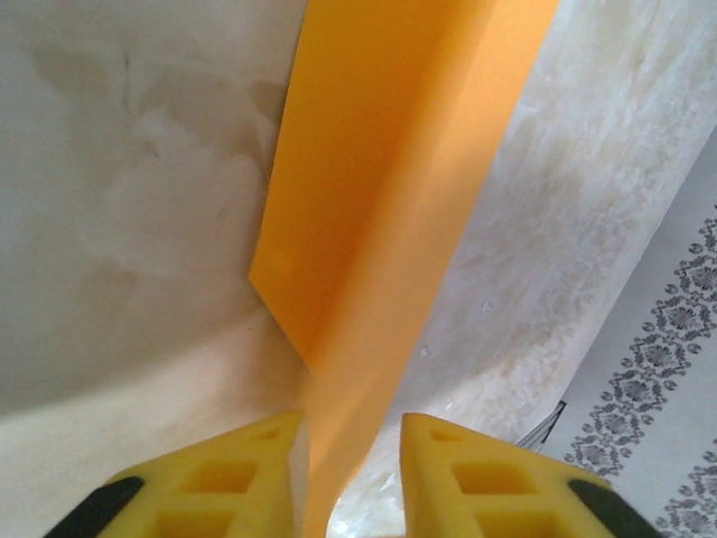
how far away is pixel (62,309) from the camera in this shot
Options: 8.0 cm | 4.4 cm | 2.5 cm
8.0 cm
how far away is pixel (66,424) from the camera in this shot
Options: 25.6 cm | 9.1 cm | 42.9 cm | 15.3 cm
9.1 cm
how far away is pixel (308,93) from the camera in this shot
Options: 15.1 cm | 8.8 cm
8.8 cm
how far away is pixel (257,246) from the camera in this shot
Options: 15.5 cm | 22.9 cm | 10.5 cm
10.5 cm
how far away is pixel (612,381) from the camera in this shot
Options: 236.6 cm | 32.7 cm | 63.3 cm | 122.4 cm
63.3 cm
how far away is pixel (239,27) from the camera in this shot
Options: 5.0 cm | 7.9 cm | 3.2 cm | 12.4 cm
7.9 cm
